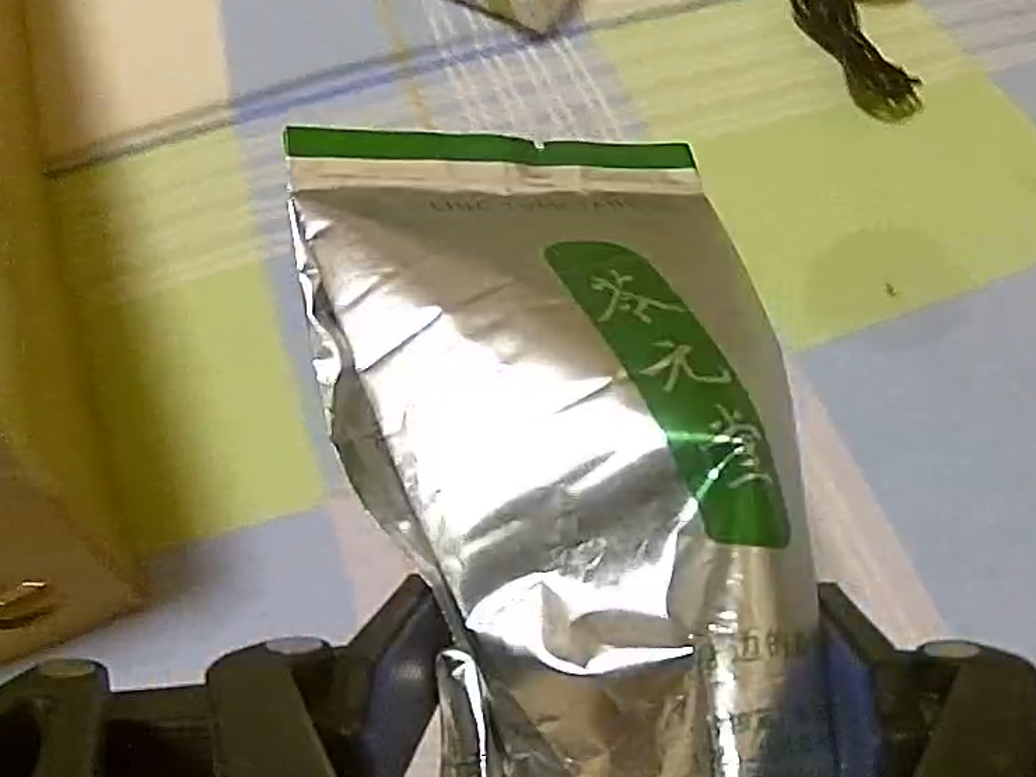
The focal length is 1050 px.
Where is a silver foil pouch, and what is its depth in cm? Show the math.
Location: (550, 371)
Endpoints: (385, 528), (797, 465)
Apparent size = √((797 - 385)² + (528 - 465)²) = 417 px
True size ≈ 5.5 cm
Distance from the camera = focal length · true size / apparent size = 1050 · 5.5 / 417 = 13.8 cm
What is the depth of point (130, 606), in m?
0.255
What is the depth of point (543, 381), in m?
0.138
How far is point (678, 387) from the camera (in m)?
0.139
